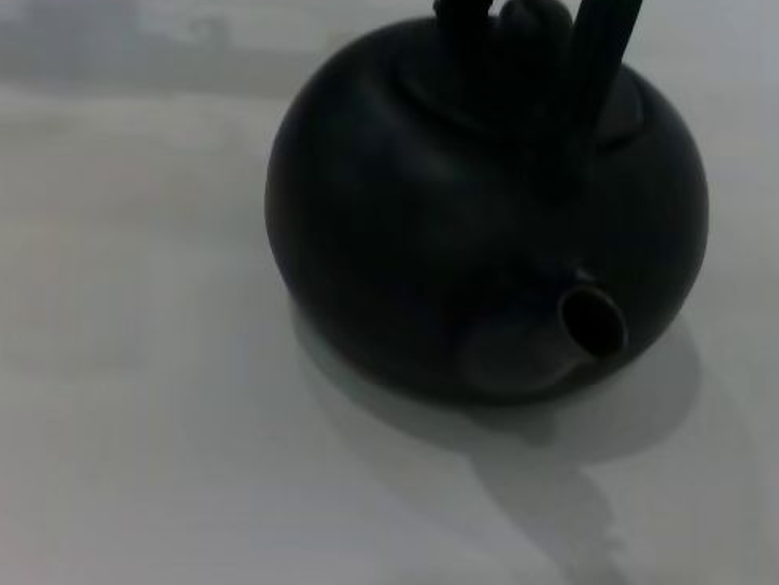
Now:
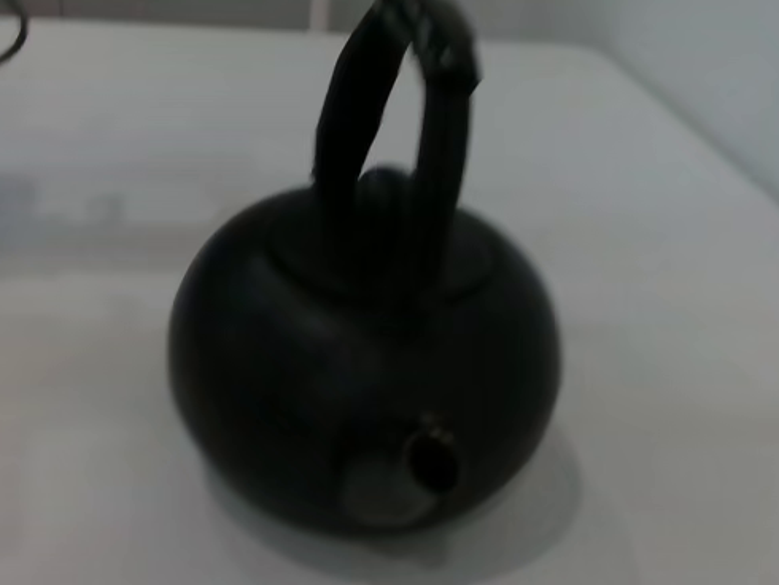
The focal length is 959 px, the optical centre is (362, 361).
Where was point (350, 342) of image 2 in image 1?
[482, 187]
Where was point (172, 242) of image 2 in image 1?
[276, 77]
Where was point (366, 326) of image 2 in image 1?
[502, 170]
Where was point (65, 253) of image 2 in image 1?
[165, 80]
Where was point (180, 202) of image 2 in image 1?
[286, 35]
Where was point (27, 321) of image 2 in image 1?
[124, 148]
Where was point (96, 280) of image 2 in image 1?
[195, 111]
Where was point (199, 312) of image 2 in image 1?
[314, 144]
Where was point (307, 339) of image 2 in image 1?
[434, 180]
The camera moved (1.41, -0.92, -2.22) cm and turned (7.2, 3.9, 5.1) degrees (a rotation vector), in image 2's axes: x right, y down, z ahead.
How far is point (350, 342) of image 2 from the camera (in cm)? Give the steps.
Same point in image 1: (482, 187)
Lens distortion: small
With the camera's turn undone = (482, 187) rotated by (-7.2, -3.9, -5.1) degrees = (405, 303)
Disparity in x = 405 - 350 = 55 px
Pixels from centre = 405 - 362 = 43 px
Depth = (focal length · move right - pixels from centre · move ahead) / disparity = (959 · 1.41 - 43 · (-2.22)) / 55 = (1352.19 - (-95.46)) / 55 = 1447.65 / 55 = 26.3 cm
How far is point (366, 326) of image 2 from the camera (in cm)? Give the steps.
Same point in image 1: (502, 170)
Lens distortion: small
With the camera's turn undone = (502, 170) rotated by (-7.2, -3.9, -5.1) degrees = (422, 285)
Disparity in x = 422 - 366 = 56 px
Pixels from centre = 422 - 362 = 60 px
Depth = (focal length · move right - pixels from centre · move ahead) / disparity = (959 · 1.41 - 60 · (-2.22)) / 56 = (1352.19 - (-133.2)) / 56 = 1485.39 / 56 = 26.5 cm
